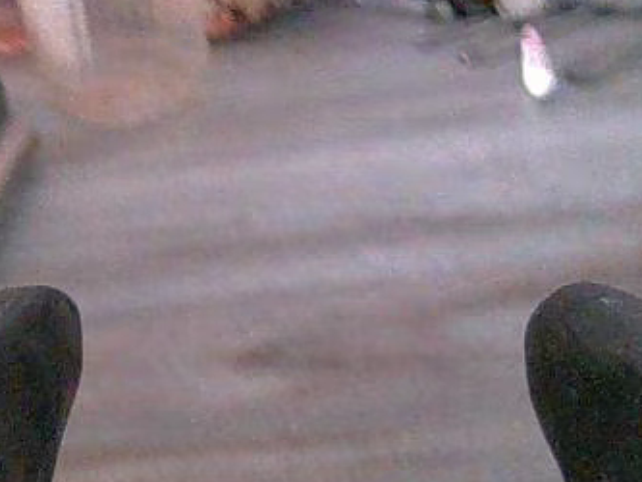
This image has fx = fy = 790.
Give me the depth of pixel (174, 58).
0.379 meters
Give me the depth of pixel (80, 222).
0.291 meters
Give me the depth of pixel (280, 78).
0.413 meters
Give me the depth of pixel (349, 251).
0.271 meters
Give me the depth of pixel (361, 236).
0.279 meters
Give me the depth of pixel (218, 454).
0.193 meters
